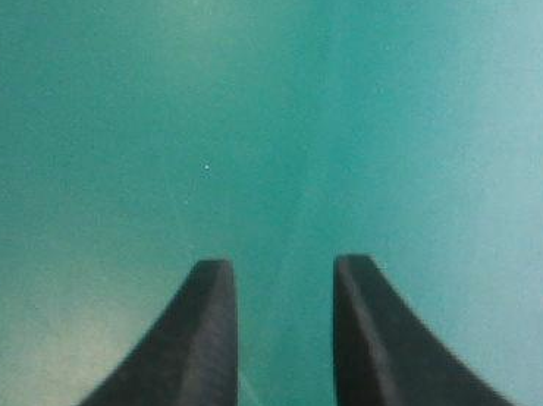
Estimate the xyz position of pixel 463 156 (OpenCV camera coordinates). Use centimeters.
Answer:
(7.5, -1.8, 28.3)

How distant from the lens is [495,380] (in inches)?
10.36

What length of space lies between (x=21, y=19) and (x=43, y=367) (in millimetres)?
153

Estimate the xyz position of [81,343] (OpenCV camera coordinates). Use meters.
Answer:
(-0.073, 0.053, 0.287)

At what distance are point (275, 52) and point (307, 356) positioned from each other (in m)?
0.125

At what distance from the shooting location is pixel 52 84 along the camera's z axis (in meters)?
0.316

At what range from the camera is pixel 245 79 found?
30.4cm

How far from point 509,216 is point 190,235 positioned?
0.404 feet

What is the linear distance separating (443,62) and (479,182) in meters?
0.052

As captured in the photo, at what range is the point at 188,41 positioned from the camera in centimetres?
31.2

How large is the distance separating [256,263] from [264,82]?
0.076 m

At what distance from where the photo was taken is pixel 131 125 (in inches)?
12.06

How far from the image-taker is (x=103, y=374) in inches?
11.16

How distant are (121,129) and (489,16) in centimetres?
16.1

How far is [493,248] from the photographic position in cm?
27.3

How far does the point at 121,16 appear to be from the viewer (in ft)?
1.049

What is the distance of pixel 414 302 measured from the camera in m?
0.273

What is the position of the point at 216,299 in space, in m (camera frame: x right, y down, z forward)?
(-0.008, 0.013, 0.102)
